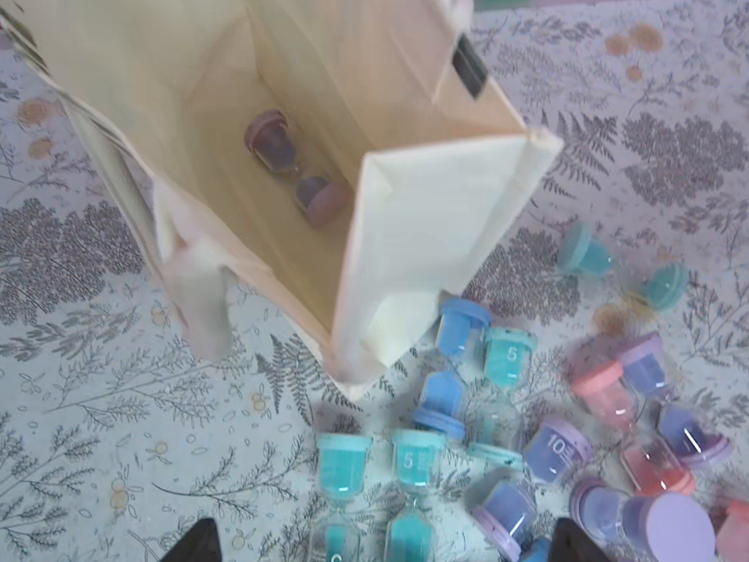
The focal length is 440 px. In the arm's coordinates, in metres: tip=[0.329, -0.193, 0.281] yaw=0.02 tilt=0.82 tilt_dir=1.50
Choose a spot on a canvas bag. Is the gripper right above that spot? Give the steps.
Canvas bag: pixel (197, 1)
Going straight down, the gripper lands at: (359, 476)
Offset right in the image ~ -0.122 m
Offset up in the image ~ 0.295 m
Image right, in the arm's axes = (cos(yaw), sin(yaw)) = (cos(0.02), sin(0.02)) = (1.000, 0.020)
Image up, in the arm's axes = (-sin(yaw), cos(yaw)) = (-0.020, 1.000)
Move = offset right * image right + offset up * image up = -0.122 * (1.000, 0.020) + 0.295 * (-0.020, 1.000) = (-0.128, 0.293) m
Goal = tip + move = (0.329, -0.193) + (-0.128, 0.293) = (0.201, 0.100) m
Length of the move = sqrt((-0.128)**2 + 0.293**2) = 0.320 m
Lined up (within 0.02 m)? 0.320 >= 0.02, so no
